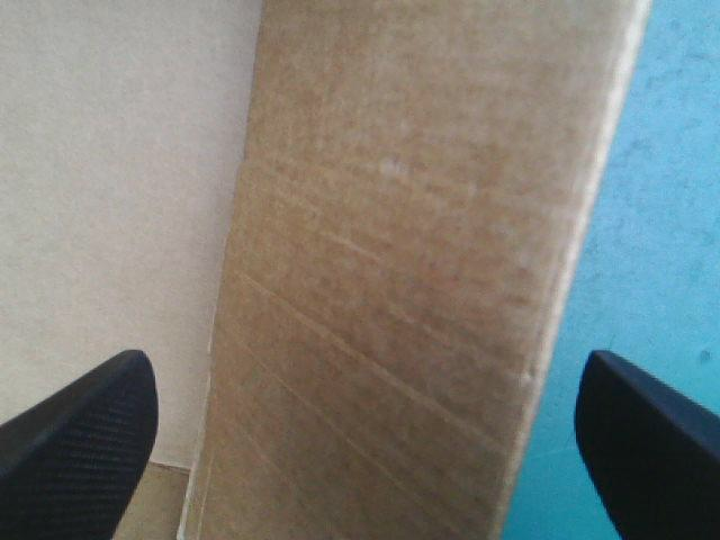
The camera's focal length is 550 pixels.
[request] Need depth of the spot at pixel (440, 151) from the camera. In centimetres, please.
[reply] 9.8 cm
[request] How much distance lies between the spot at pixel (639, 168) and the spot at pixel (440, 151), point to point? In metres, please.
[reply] 0.115 m
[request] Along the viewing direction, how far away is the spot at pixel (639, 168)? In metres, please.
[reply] 0.183 m
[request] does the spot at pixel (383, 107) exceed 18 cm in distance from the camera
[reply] no
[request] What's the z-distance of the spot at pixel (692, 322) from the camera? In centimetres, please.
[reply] 19.1 cm
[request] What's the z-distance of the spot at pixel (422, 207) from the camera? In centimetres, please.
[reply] 10.1 cm
